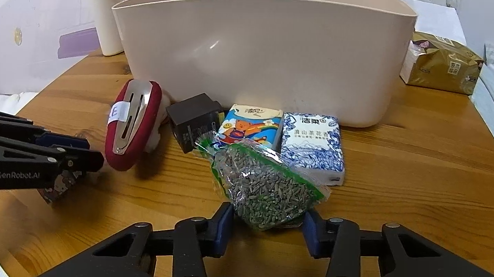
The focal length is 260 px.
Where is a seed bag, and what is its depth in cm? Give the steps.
Pixel: (267, 187)
Edge pixels: (237, 215), (279, 157)
Span in pixels = sqrt((279 - 237)**2 + (215 - 157)**2) = 72 px
Real span ~ 3.6 cm
Distance = focal length * real span / span in pixels = 260 * 3.6 / 72 = 13.0 cm
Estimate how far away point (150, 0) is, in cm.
26.2
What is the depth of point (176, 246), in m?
0.08
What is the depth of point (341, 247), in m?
0.08
